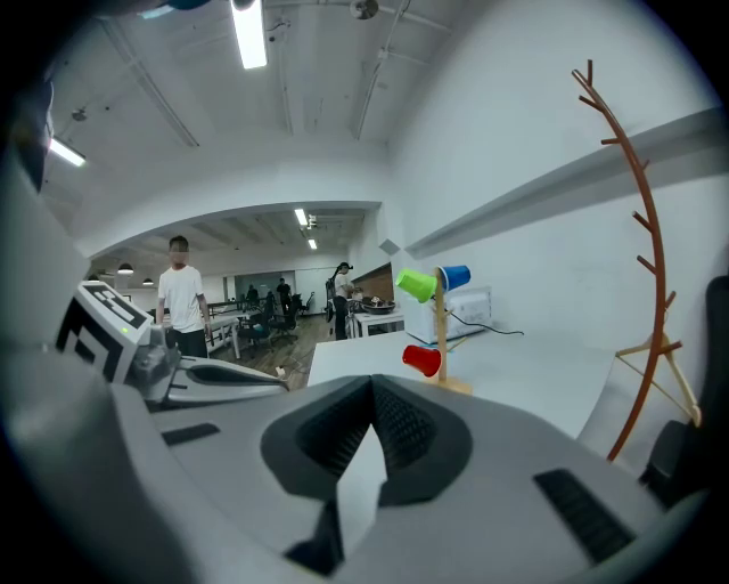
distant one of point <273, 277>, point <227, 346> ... point <273, 277>
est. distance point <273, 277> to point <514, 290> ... 5.85 m
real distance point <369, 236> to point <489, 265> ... 2.99 m
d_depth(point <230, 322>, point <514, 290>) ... 1.62 m
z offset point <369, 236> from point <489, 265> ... 2.70 m
